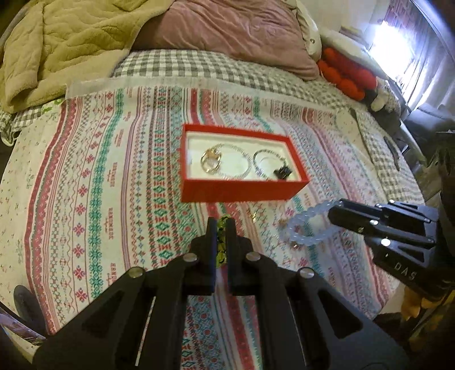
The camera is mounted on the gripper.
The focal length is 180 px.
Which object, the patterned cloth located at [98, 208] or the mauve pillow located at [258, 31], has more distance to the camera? mauve pillow
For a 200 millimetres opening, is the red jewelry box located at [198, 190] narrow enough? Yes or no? Yes
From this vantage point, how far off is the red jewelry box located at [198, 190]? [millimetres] 205
